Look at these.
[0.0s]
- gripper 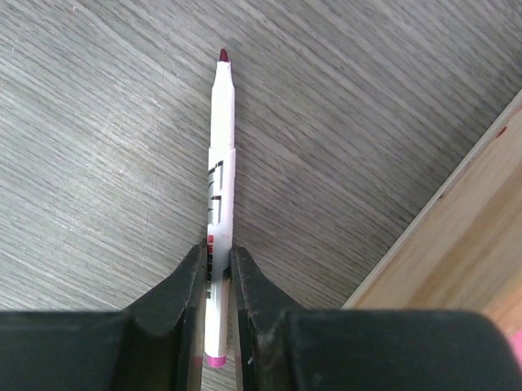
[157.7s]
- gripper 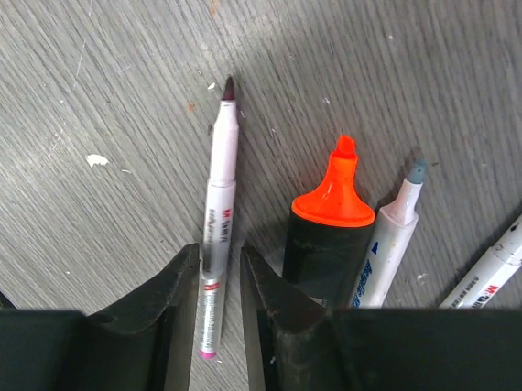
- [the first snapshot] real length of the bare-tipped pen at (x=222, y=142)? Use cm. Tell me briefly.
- It comes to about 12.7 centimetres.
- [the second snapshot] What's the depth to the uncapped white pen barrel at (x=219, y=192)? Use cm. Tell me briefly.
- Maybe 12.7 centimetres.
